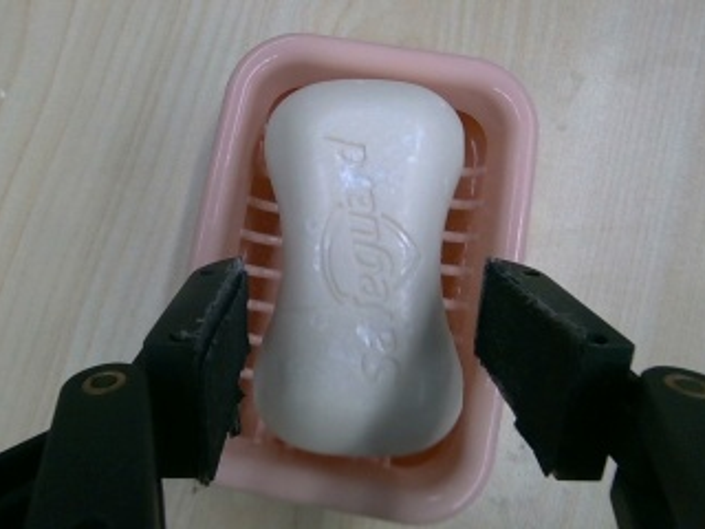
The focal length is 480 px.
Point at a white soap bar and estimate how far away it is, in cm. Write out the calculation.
Position in the image: (358, 369)
Opposite edges: (358, 455), (361, 82)
Apparent span = sqrt((361 - 358)^2 + (455 - 82)^2) = 373 px
Real span ≈ 8.8 cm
Distance from the camera = focal length * real span / apparent span = 480 * 8.8 / 373 = 11.3 cm
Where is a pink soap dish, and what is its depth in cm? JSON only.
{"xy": [410, 490], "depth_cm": 11.8}
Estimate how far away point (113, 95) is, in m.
0.16
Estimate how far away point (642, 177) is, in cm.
15.4
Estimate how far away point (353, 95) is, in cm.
11.3
